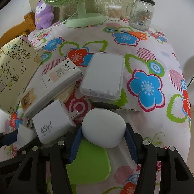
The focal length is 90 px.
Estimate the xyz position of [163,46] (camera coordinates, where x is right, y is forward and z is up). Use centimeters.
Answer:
(21.2, 21.0, 17.2)

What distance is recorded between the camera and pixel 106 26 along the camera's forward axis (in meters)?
0.259

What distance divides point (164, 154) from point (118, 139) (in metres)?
0.058

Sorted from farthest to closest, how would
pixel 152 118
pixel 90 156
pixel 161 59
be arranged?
pixel 161 59 → pixel 152 118 → pixel 90 156

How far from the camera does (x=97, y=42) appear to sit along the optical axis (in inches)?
8.40

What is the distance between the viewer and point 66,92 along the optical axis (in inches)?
5.87

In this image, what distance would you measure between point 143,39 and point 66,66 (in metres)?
0.245

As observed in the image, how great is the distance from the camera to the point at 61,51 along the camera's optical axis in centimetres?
20.9

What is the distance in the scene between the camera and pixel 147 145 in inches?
2.55

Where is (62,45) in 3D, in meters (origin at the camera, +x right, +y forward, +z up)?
(-0.101, 0.220, 0.147)

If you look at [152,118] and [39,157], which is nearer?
[39,157]

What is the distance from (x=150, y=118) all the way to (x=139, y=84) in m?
0.063

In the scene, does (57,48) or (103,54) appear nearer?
(103,54)

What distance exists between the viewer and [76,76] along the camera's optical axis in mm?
140

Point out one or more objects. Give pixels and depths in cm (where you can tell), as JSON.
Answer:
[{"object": "purple plush", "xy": [44, 14]}, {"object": "white oval case", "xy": [103, 129], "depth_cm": 10.2}, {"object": "glass jar", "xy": [141, 15]}, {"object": "black screwdriver", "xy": [111, 105], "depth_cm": 13.0}, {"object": "clear lidded box", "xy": [104, 74]}]

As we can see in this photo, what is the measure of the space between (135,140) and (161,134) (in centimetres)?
8.3

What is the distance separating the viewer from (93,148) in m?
0.112

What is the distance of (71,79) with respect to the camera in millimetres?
138
